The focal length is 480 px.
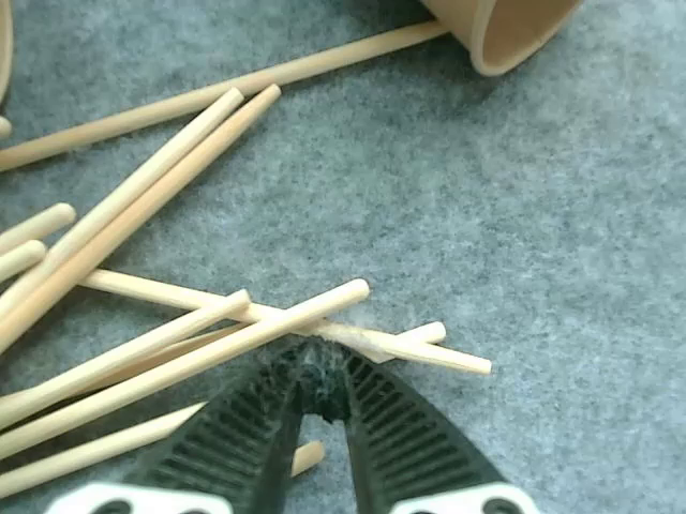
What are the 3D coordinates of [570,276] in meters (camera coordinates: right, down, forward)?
(0.063, 0.006, 0.143)

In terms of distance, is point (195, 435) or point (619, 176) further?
point (619, 176)

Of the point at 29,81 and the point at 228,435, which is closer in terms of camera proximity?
the point at 228,435

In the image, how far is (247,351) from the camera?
0.137 m

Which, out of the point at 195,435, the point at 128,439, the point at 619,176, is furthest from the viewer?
the point at 619,176

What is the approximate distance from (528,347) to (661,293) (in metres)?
0.043

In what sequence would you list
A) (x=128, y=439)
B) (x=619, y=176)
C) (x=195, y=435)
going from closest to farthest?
(x=195, y=435) → (x=128, y=439) → (x=619, y=176)

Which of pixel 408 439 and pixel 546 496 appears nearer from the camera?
pixel 408 439

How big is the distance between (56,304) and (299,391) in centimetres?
7.9

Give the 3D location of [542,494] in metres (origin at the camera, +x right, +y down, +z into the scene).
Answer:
(0.051, 0.065, 0.133)

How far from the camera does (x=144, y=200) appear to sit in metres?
0.134

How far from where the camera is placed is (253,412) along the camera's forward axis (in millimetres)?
98

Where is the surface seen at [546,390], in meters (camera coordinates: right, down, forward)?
(0.054, 0.038, 0.138)

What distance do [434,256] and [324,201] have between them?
37mm

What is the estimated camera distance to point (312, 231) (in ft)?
0.468

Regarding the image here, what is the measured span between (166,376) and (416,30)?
12.4 centimetres

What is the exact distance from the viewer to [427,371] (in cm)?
13.8

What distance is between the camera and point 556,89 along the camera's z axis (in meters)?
0.152

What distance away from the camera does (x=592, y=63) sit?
15.4cm

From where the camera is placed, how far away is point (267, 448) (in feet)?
0.292

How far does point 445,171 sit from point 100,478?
13.0cm

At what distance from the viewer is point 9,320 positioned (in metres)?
0.123

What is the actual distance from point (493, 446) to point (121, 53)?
16.1 centimetres
